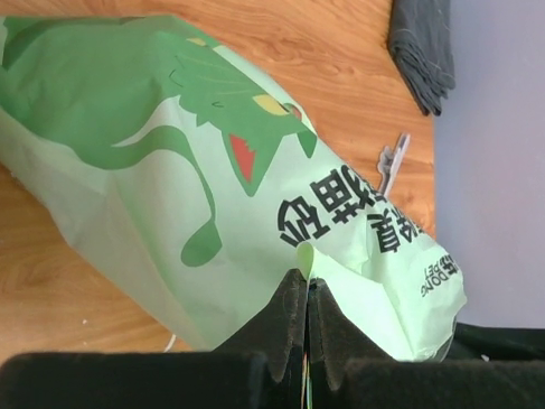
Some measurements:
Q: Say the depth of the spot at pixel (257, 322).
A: 0.098 metres.
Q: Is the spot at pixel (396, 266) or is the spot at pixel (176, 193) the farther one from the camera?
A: The spot at pixel (396, 266).
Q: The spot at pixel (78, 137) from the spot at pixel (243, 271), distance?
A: 0.091 metres.
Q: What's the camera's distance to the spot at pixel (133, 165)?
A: 0.190 metres.
